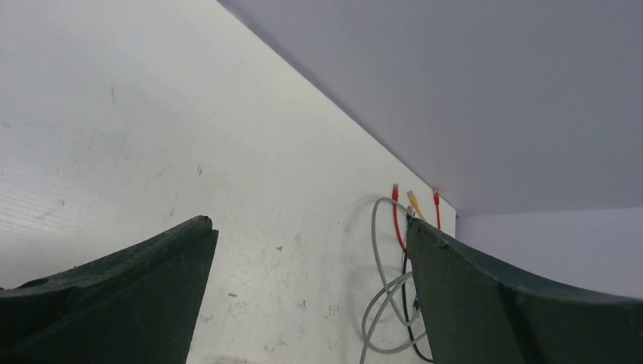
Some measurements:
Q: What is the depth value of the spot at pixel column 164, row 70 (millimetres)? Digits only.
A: 366
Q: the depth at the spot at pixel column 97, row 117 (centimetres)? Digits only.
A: 31.2
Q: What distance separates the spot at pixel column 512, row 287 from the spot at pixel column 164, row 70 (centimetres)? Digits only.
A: 39.7
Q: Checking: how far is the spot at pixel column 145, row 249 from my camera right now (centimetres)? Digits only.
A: 10.1
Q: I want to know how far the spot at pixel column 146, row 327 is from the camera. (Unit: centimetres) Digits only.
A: 9.3
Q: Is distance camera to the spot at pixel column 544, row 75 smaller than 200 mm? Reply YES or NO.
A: NO
